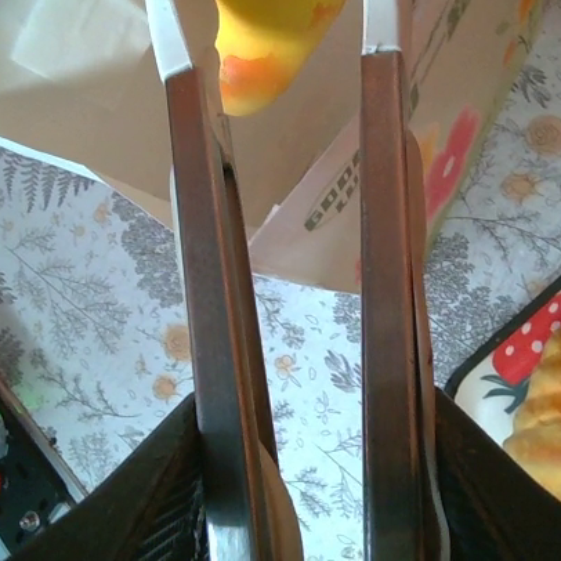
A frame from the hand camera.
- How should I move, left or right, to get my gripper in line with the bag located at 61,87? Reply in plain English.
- Pretty sure it's left.
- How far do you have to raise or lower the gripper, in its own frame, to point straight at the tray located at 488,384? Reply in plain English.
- Move 16.6 cm down.
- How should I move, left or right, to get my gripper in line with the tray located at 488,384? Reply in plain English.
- Pretty sure it's right.
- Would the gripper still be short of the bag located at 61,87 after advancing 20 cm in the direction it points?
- no
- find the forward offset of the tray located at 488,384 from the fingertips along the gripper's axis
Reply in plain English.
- About 18.9 cm, forward only.
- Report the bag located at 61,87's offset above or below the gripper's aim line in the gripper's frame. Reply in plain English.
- Shift 3.4 cm up.
